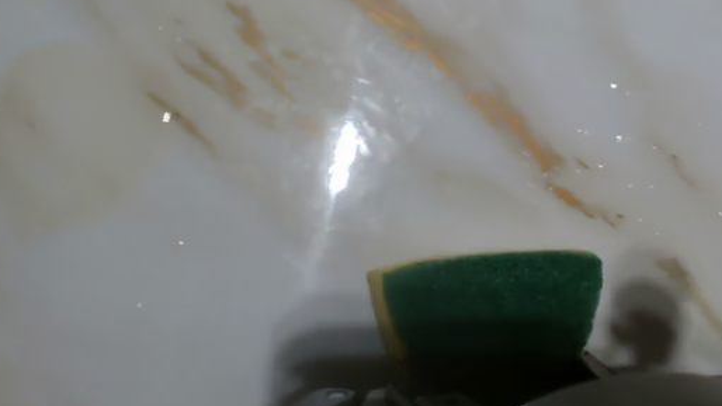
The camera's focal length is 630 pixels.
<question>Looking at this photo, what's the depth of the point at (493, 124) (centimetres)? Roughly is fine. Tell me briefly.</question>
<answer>Measured from the camera, the point at (493, 124) is 22 centimetres away.</answer>
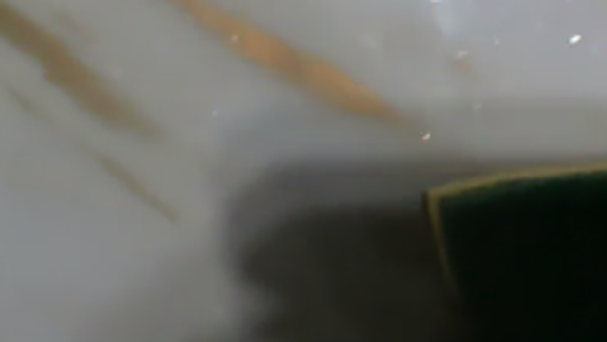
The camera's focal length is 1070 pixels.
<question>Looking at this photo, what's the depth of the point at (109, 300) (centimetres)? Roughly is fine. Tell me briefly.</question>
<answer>Measured from the camera, the point at (109, 300) is 22 centimetres away.</answer>
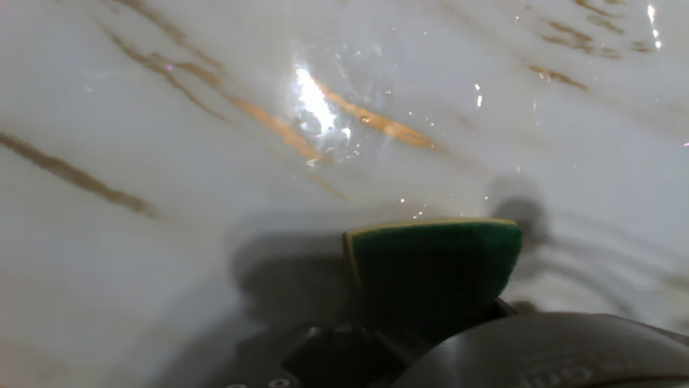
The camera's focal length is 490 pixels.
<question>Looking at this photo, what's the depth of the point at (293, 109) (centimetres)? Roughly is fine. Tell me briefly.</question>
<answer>Measured from the camera, the point at (293, 109) is 21 centimetres away.</answer>
